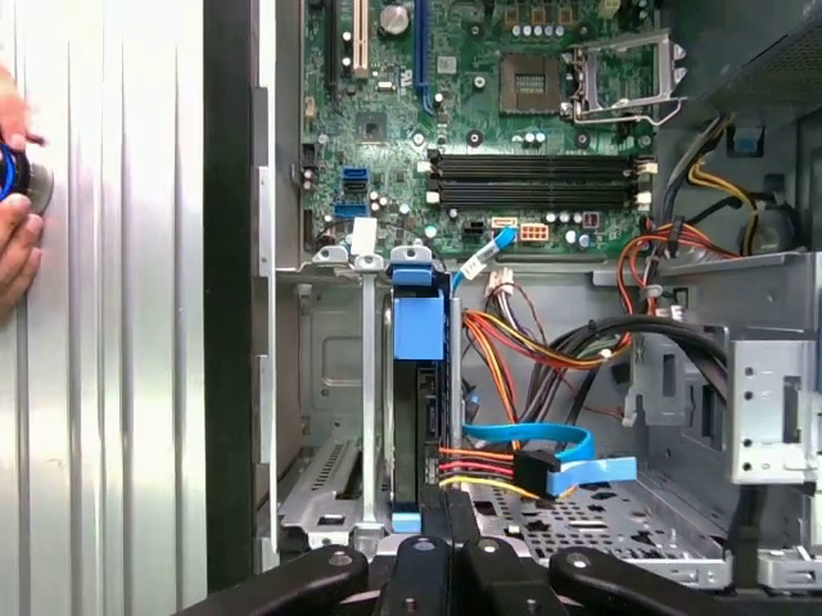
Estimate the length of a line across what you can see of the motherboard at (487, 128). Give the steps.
Real size: about 24.5 cm
Edge pixels: (302, 128), (651, 128)
Apparent size = 651 - 302 = 349 px
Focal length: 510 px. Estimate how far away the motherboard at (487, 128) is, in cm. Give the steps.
Depth = focal length * real size / apparent size = 510 * 24.5 / 349 = 35.8 cm
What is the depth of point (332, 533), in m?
0.22
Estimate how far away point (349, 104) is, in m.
0.35
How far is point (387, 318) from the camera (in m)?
0.23
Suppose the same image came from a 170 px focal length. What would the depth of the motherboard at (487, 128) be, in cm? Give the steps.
Depth = focal length * real size / apparent size = 170 * 24.5 / 349 = 11.9 cm
